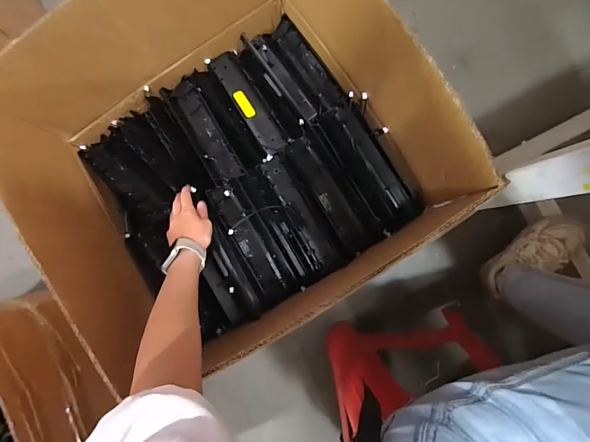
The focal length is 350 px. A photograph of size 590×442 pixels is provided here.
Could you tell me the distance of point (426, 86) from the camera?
472 mm

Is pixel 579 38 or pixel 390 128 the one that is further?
pixel 579 38

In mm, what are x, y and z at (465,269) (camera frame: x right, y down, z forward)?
(437, 125, 948)

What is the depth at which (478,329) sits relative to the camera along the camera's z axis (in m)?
0.902

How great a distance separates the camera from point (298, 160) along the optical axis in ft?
2.293

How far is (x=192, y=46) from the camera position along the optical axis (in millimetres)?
715

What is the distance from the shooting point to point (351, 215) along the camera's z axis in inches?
27.69

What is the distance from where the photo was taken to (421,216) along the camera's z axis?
686mm

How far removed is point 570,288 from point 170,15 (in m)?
0.837

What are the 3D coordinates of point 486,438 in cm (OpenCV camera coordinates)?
(19.0, 21.8, 36.8)

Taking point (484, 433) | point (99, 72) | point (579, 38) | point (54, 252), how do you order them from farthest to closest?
1. point (579, 38)
2. point (99, 72)
3. point (54, 252)
4. point (484, 433)

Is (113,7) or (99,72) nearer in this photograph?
(113,7)

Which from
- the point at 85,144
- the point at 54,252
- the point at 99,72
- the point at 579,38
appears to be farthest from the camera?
the point at 579,38

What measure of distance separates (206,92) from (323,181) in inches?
12.44

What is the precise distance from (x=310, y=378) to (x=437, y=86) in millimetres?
849

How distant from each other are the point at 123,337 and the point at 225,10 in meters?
0.622

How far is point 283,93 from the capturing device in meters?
0.752

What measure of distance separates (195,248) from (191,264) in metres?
0.031

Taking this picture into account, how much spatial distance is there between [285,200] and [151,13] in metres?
0.401

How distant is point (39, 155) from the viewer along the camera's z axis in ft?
1.919

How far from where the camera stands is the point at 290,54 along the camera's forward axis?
2.641 feet

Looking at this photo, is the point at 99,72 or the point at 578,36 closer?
the point at 99,72

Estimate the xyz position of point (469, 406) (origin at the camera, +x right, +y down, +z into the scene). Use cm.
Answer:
(18.4, 19.7, 39.1)
